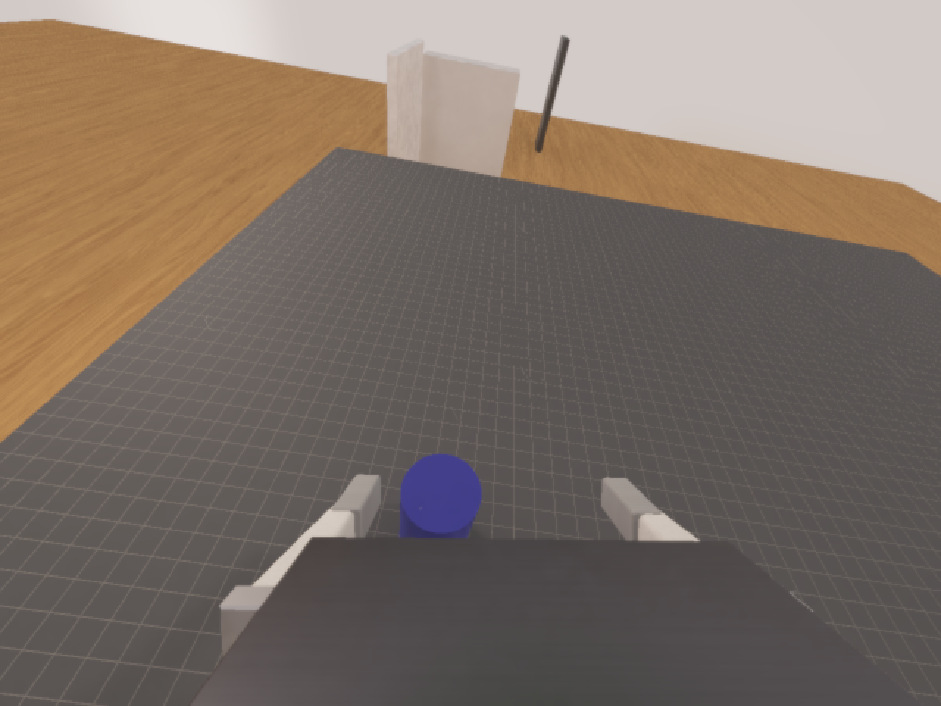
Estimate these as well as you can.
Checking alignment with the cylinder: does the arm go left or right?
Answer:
left
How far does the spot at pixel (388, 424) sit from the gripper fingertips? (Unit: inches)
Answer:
4.7
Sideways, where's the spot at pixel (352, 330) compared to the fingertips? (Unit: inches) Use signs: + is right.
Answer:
-4.0
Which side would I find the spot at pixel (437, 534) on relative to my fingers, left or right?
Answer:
left
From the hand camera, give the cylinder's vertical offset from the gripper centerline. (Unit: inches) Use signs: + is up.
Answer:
-0.4
